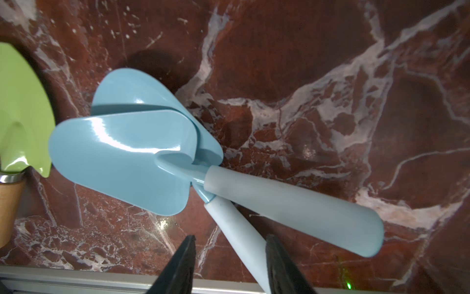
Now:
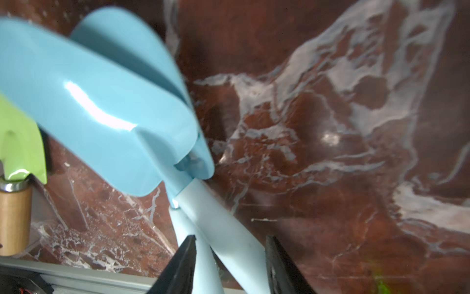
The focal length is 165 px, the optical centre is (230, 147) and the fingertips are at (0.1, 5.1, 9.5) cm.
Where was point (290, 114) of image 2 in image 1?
[289, 133]
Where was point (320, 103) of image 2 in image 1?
[311, 127]
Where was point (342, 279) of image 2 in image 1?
[317, 265]
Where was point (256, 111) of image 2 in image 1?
[264, 128]
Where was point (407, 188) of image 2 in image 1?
[364, 191]
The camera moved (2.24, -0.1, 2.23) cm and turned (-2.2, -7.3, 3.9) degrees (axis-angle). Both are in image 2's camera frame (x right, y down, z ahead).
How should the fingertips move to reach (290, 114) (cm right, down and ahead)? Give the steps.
Same point in image 1: (289, 133)
Lens distortion: small
Without the rotation = (289, 133) rotated by (2.2, 7.3, -3.9) degrees = (313, 121)
Parallax in x = 313 - 290 = 23 px
Pixels from centre = 313 - 230 = 83 px
Depth = (focal length * move right - pixels from centre * move ahead) / parallax = (165 * 2.24 - 83 * 2.23) / 23 = (369.6 - 185.09) / 23 = 184.51 / 23 = 8.0 cm
Right of the camera = (x - centre x) * depth / focal length = (290 - 230) * 8.0 / 165 = 2.9 cm
Down from the camera = (y - centre y) * depth / focal length = (114 - 147) * 8.0 / 165 = -1.6 cm
Offset = (right, down, depth) - fingertips = (2.9, -1.6, 8.0) - (0.1, 5.1, 9.5) = (2.8, -6.7, -1.5) cm
Is that point where the fingertips would close? no
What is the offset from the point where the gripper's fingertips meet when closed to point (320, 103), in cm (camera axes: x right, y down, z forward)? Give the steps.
Same point in image 1: (311, 127)
Lens distortion: small
Without the rotation = (311, 127) rotated by (2.2, 7.3, -3.9) degrees = (338, 112)
Parallax in x = 338 - 320 = 18 px
Pixels from centre = 338 - 230 = 108 px
Depth = (focal length * move right - pixels from centre * move ahead) / parallax = (165 * 2.24 - 108 * 2.23) / 18 = (369.6 - 240.84) / 18 = 128.76 / 18 = 7.2 cm
Right of the camera = (x - centre x) * depth / focal length = (320 - 230) * 7.2 / 165 = 3.9 cm
Down from the camera = (y - centre y) * depth / focal length = (103 - 147) * 7.2 / 165 = -1.9 cm
Offset = (right, down, depth) - fingertips = (3.9, -1.9, 7.2) - (0.1, 5.1, 9.5) = (3.8, -7.0, -2.3) cm
Is that point where the fingertips would close? no
